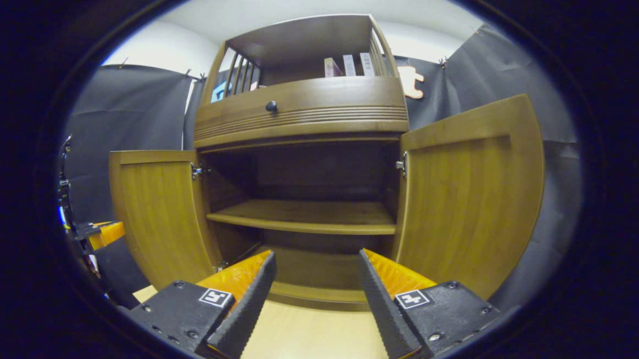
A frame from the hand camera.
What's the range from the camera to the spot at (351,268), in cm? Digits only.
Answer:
57.2
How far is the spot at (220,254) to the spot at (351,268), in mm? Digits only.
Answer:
468
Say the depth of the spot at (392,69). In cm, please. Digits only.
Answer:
31.3
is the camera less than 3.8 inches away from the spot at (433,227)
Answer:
No
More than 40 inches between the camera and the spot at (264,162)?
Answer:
No
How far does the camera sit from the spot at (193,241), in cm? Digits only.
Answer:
35.7
